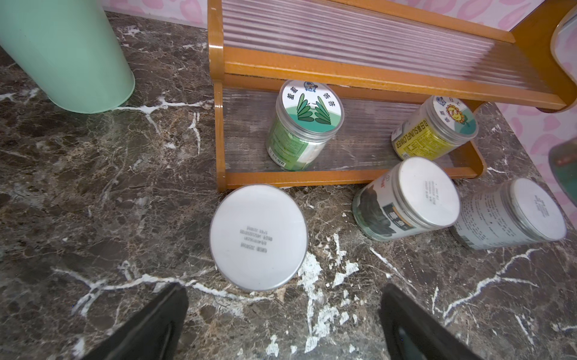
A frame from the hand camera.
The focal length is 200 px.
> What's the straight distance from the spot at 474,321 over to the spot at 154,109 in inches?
21.9 inches
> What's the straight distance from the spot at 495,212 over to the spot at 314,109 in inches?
11.9 inches
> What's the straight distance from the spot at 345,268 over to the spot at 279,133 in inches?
7.6 inches
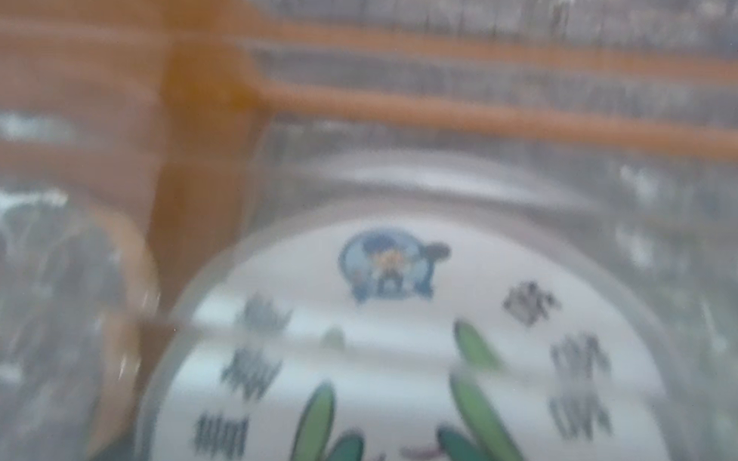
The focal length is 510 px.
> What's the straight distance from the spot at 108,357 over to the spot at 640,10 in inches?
9.2 inches
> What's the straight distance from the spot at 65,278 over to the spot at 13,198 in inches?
1.6 inches
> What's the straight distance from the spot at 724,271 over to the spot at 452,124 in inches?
4.0 inches
